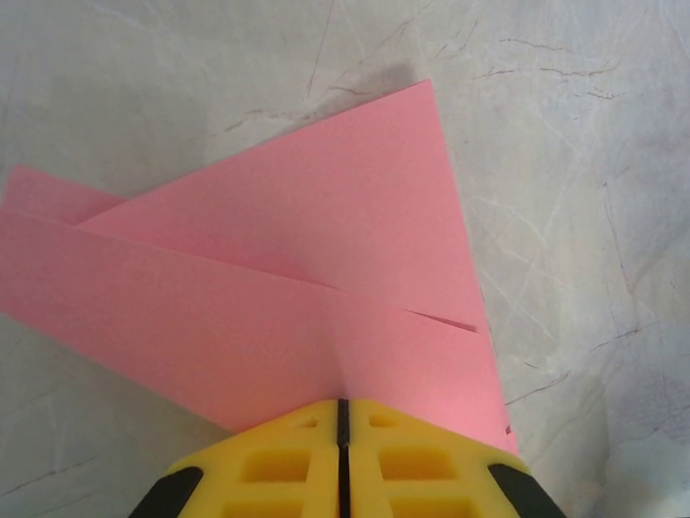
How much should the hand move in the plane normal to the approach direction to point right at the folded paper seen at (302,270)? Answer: left 0.3 inches, then up 1.4 inches
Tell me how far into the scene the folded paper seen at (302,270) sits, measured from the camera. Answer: about 3.2 inches
